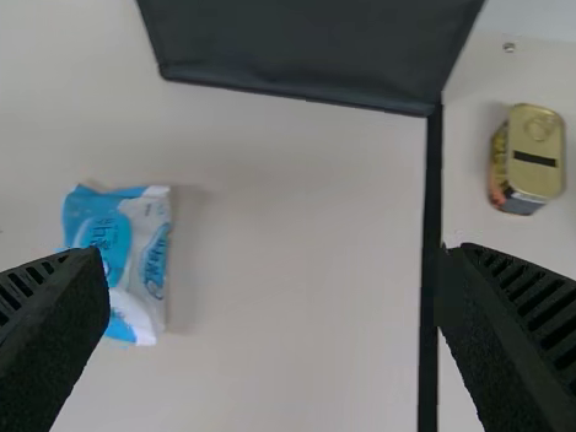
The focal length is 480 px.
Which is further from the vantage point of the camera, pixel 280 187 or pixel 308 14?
pixel 280 187

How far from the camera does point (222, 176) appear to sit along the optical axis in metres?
0.48

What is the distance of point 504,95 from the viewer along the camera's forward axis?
20.91 inches

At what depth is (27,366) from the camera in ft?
0.27

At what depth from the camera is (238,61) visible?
489 mm

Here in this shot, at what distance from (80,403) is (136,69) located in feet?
1.11

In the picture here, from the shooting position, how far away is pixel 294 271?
17.41 inches

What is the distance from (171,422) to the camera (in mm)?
388

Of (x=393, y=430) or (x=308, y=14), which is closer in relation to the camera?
(x=393, y=430)

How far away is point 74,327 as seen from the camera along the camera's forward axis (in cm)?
9.9

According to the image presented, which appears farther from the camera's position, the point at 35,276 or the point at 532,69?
the point at 532,69

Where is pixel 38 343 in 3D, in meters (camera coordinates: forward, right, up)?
(0.085, -0.044, -0.022)

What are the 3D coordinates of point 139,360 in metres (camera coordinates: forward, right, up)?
(0.407, -0.125, -0.122)

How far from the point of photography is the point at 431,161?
0.49 m

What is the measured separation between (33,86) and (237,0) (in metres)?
0.25

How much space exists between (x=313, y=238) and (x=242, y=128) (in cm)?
14.1

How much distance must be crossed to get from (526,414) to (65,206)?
1.343ft

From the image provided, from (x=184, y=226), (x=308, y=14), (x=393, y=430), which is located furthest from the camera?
(x=184, y=226)

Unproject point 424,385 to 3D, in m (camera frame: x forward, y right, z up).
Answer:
(0.404, 0.117, -0.145)

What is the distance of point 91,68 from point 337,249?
1.081 feet

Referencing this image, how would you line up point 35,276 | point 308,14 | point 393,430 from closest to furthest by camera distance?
point 35,276 < point 393,430 < point 308,14

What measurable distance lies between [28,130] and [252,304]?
29.0 centimetres

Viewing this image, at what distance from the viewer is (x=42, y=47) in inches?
21.19
